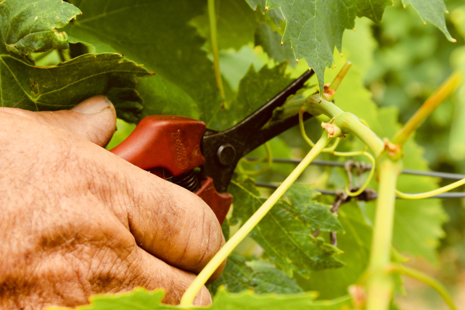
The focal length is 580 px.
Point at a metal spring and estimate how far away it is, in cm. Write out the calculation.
Position in the image: (188, 181)
Edge pixels: (173, 176), (200, 185)
Size in pixels = √((200 − 173)² + (185 − 176)²) = 28 px
Actual size ≈ 1.4 cm
Depth = focal length × actual size ÷ size in pixels = 580 × 1.4 ÷ 28 = 29.0 cm
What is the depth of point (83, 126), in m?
0.272
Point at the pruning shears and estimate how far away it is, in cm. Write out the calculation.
Position in the image: (205, 148)
Edge pixels: (129, 162), (309, 116)
Size in pixels = √((309 − 129)² + (162 − 116)²) = 186 px
Actual size ≈ 9.1 cm
Depth = focal length × actual size ÷ size in pixels = 580 × 9.1 ÷ 186 = 28.4 cm
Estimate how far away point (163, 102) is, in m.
0.318
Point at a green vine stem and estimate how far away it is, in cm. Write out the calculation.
Position in the image: (251, 223)
Edge pixels: (180, 304), (327, 132)
Size in pixels = √((327 − 180)² + (304 − 132)²) = 226 px
Actual size ≈ 9.4 cm
Depth = focal length × actual size ÷ size in pixels = 580 × 9.4 ÷ 226 = 24.1 cm
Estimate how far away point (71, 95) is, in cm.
28.6
